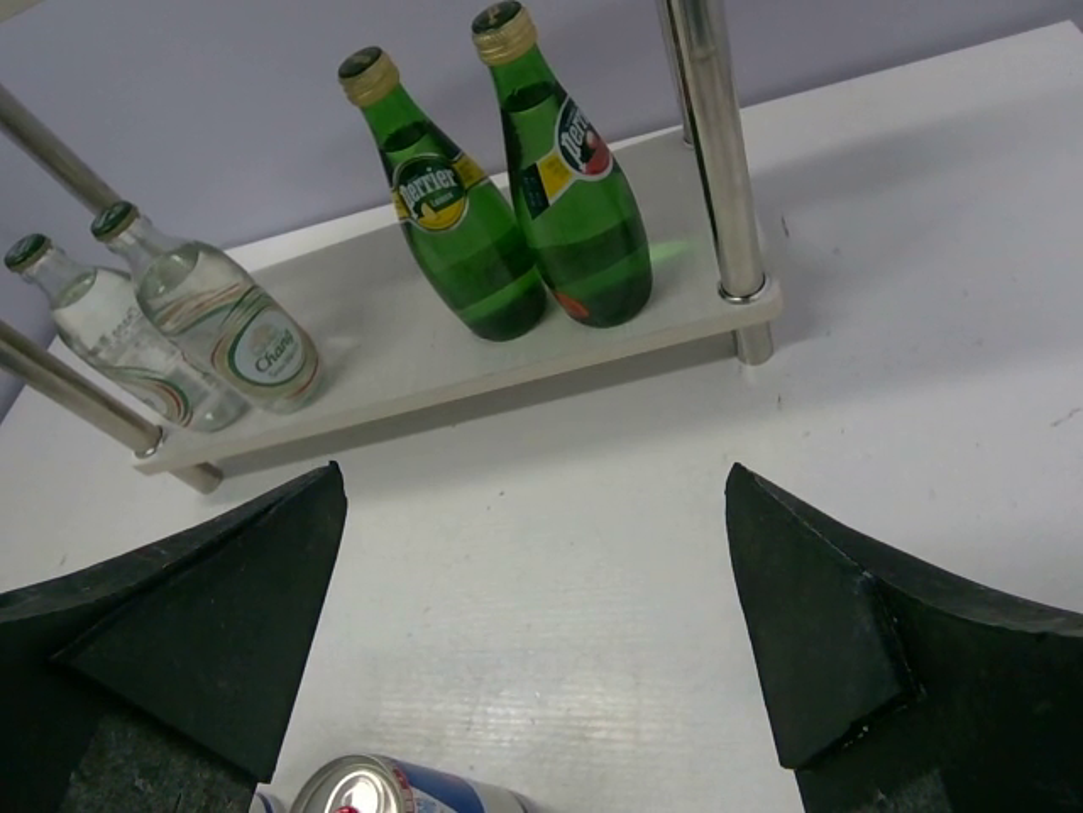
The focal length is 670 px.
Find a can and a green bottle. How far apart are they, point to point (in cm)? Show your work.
Can: at (362, 783), depth ≈ 24.6 cm
Green bottle: at (464, 236), depth ≈ 37.6 cm
Difference across the image ≈ 23.7 cm
Depth difference = 37.6 - 24.6 = 13.0 cm
Straight-line distance = sqrt(difference across the image^2 + depth difference^2) = sqrt(23.7^2 + 13.0^2) = 27.0 cm
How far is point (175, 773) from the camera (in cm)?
8.6
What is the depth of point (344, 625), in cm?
44.4
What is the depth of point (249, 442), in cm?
48.9
